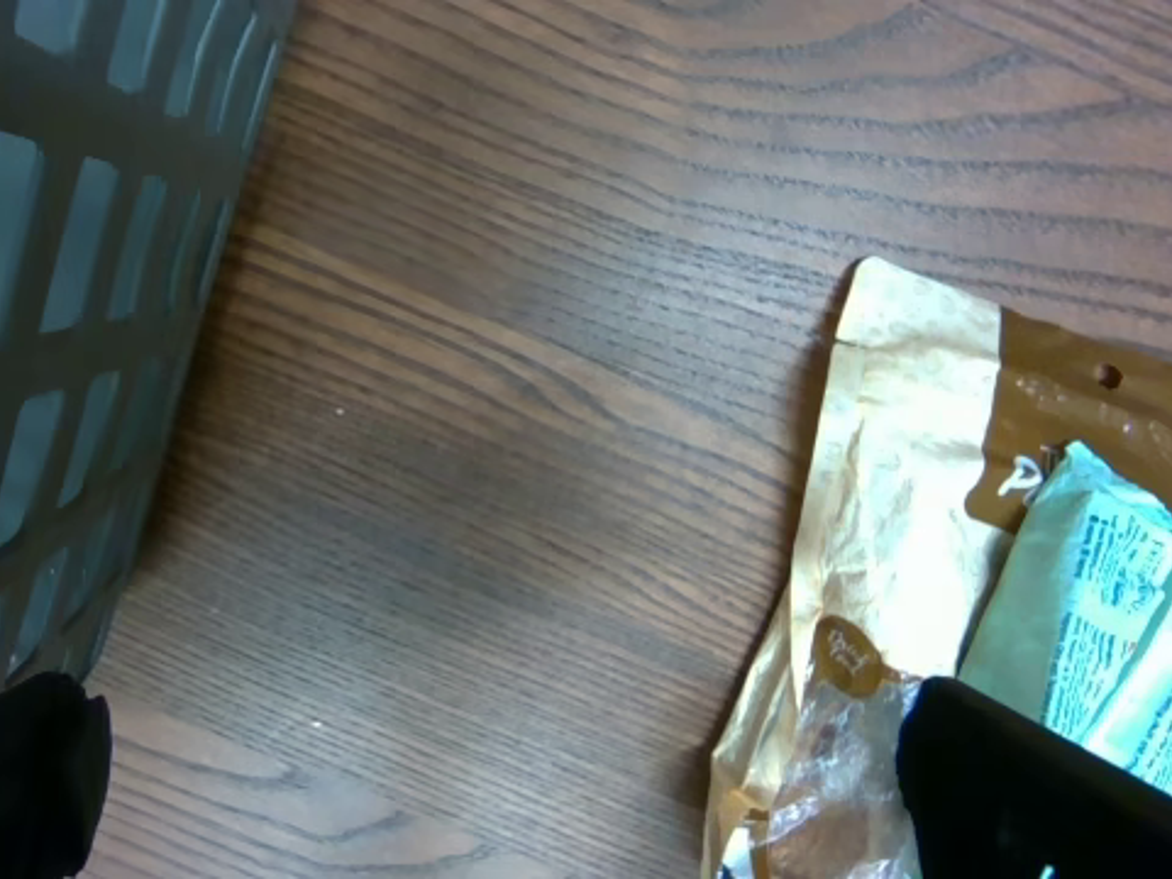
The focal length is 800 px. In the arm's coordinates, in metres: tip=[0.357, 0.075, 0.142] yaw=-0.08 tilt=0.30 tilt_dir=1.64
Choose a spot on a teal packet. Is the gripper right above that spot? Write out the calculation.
Teal packet: at (1112, 636)
Going straight down, the gripper lands at: (495, 471)
Offset right in the image ≈ 0.154 m
Offset up in the image ≈ -0.029 m
Image right, in the arm's axes = (cos(yaw), sin(yaw)) = (cos(-0.08), sin(-0.08)) = (0.997, -0.080)
Image up, in the arm's axes = (-sin(yaw), cos(yaw)) = (0.080, 0.997)
Move = offset right × image right + offset up × image up = 0.154 × (0.997, -0.080) + (-0.029) × (0.080, 0.997) = (0.151, -0.041) m
Target = tip + move = (0.357, 0.075) + (0.151, -0.041) = (0.508, 0.034) m
Distance to move = √(0.151² + (-0.041)²) = 0.156 m
Lined up (within 0.02 m)? 0.156 ≥ 0.02, so no
